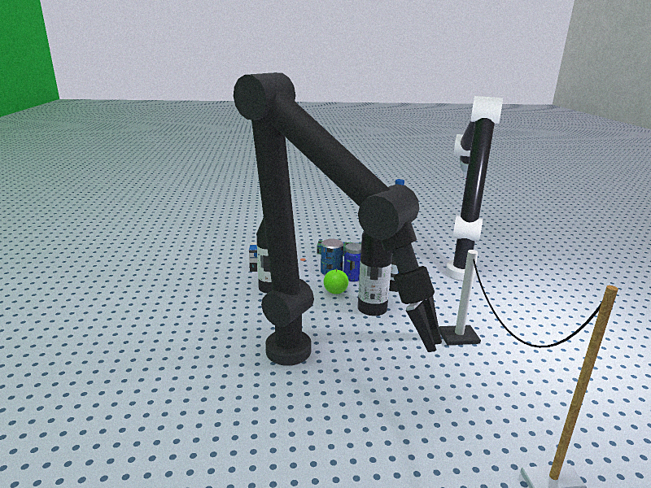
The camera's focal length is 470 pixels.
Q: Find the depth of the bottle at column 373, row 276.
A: 1.30m
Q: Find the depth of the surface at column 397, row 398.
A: 1.04m
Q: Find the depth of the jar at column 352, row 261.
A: 1.49m
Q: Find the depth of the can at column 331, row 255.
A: 1.52m
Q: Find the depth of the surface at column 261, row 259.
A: 1.41m
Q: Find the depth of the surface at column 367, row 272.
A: 1.30m
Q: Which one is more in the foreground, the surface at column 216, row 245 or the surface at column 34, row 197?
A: the surface at column 216, row 245
